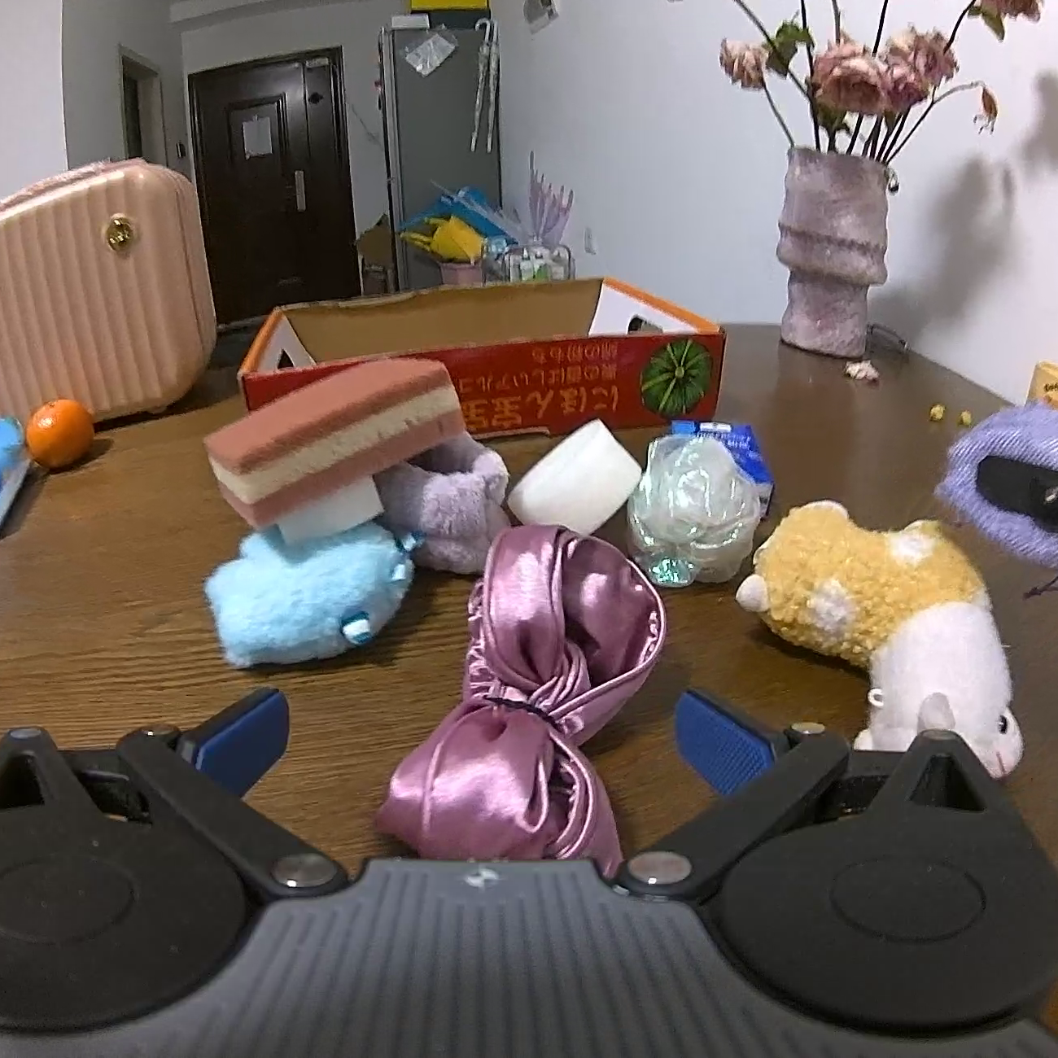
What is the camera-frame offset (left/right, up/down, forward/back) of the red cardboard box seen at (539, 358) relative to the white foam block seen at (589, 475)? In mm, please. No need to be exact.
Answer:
left by 12 / up by 88 / forward by 109
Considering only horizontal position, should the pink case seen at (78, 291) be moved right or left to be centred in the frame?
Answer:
right
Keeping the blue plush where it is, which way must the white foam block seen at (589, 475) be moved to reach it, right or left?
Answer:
left
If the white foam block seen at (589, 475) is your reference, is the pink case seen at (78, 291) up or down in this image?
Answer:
up
